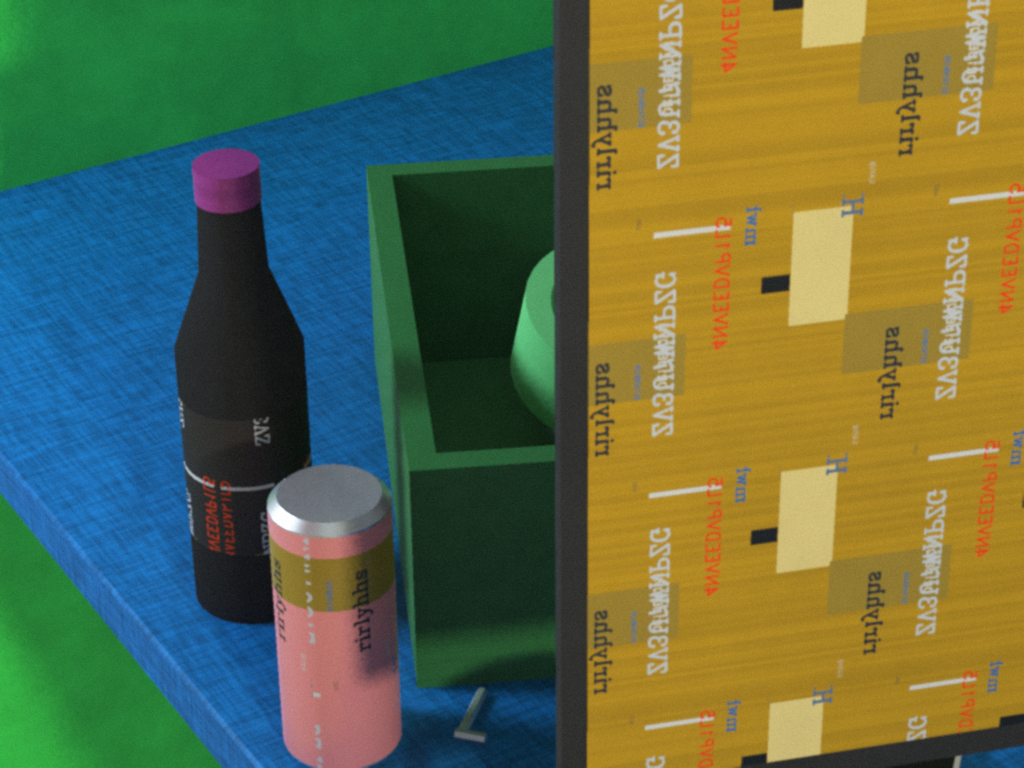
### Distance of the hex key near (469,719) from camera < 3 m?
yep

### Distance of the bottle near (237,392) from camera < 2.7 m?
yep

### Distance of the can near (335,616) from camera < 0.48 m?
nope

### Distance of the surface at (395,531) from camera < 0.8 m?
nope

